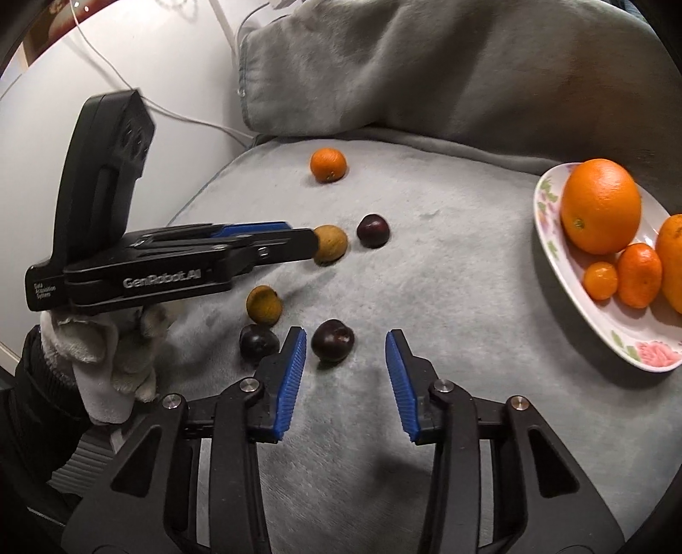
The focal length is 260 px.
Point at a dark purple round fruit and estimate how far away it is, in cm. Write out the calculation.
Pixel: (373, 229)
Opposite edges: (365, 216), (380, 246)
Size in pixels = sqrt((380 - 365)^2 + (246 - 216)^2) = 34 px
Physical size ≈ 2.4 cm
Distance = focal length * physical size / size in pixels = 260 * 2.4 / 34 = 18.4 cm
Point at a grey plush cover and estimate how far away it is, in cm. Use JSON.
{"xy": [529, 83], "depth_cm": 13.2}
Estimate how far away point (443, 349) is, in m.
0.129
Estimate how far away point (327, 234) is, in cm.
18.1
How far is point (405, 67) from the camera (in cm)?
18.7
